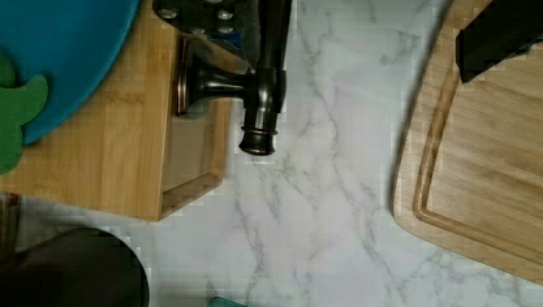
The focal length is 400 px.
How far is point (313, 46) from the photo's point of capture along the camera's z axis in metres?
0.329

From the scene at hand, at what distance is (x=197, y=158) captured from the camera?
0.295 meters

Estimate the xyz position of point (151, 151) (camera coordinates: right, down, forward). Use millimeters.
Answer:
(-67, -1, 227)

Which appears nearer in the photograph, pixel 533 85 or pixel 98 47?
pixel 98 47

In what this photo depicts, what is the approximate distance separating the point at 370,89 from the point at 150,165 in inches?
7.36

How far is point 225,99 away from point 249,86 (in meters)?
0.089

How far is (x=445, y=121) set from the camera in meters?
0.303

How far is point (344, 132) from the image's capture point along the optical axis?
13.14 inches

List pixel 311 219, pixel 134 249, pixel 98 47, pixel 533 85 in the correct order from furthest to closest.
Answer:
1. pixel 134 249
2. pixel 311 219
3. pixel 533 85
4. pixel 98 47

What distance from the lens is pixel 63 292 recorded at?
28.4 centimetres

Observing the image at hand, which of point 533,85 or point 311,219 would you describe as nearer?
point 533,85

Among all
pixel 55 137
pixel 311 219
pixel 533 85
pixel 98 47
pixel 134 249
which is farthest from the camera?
pixel 134 249

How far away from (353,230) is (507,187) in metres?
0.122

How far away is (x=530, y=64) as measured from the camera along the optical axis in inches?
11.38

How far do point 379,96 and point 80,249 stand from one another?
279mm

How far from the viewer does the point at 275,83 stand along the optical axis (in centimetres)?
24.8

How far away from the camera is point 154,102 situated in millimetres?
223

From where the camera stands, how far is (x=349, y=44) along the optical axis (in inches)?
12.72

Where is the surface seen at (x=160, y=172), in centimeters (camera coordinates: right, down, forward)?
(-6.2, 1.1, 22.8)

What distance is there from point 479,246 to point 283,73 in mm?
206

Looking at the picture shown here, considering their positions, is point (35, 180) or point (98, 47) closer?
point (98, 47)

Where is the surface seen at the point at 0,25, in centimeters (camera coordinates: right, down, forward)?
(-15.6, -7.4, 23.2)

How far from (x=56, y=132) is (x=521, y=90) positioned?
315 millimetres
